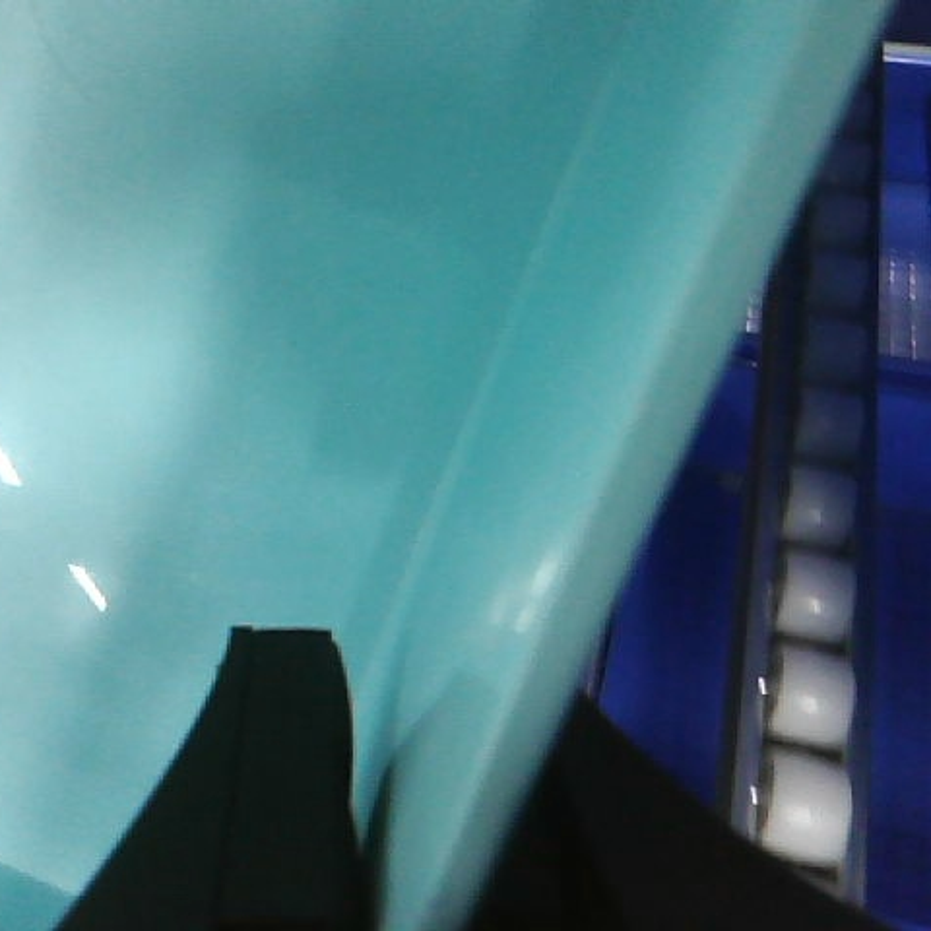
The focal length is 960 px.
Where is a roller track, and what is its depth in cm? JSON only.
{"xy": [815, 623], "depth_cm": 31.3}
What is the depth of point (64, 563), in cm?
18.6
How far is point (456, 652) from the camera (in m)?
0.104
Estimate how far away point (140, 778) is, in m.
0.193
